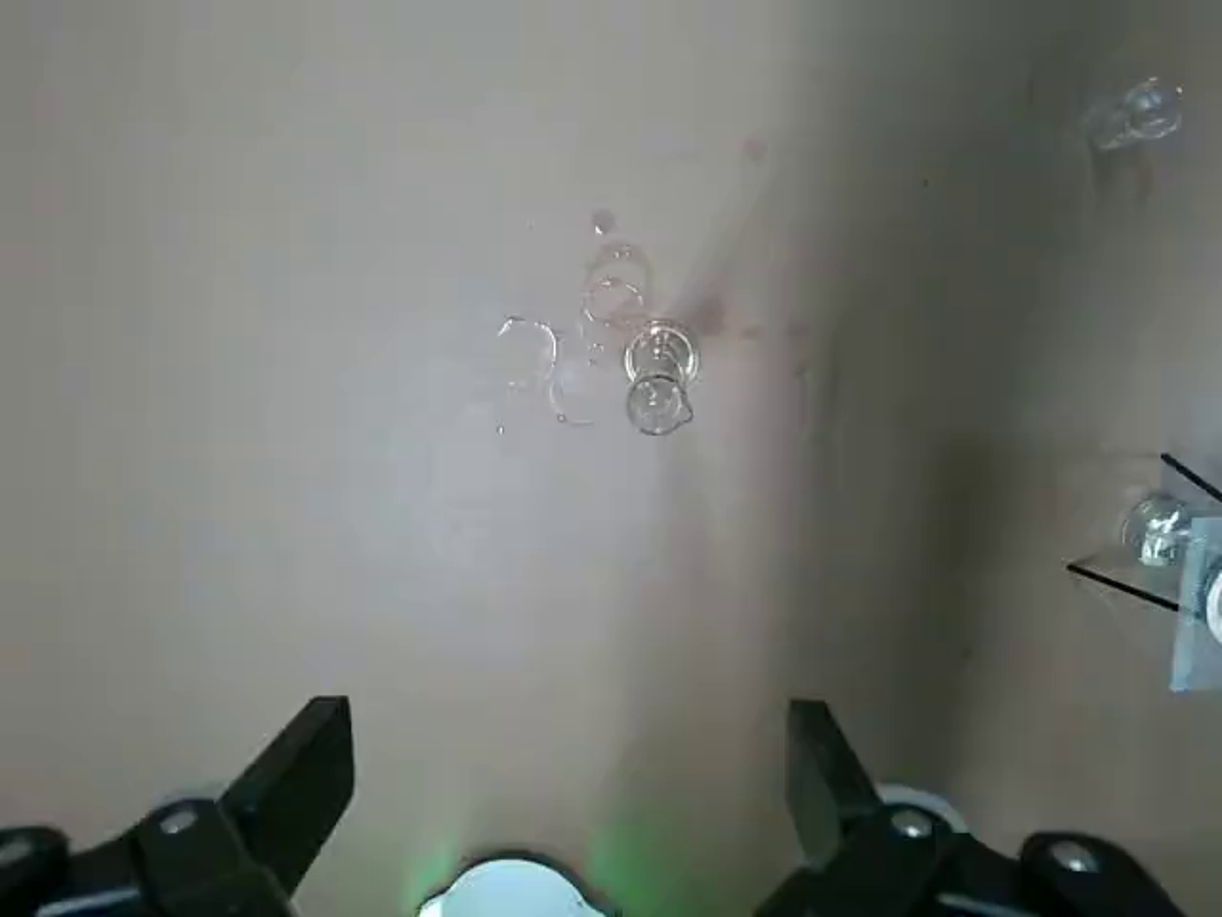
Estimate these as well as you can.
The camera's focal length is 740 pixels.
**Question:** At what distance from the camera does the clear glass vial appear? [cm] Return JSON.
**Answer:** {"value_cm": 59.3}

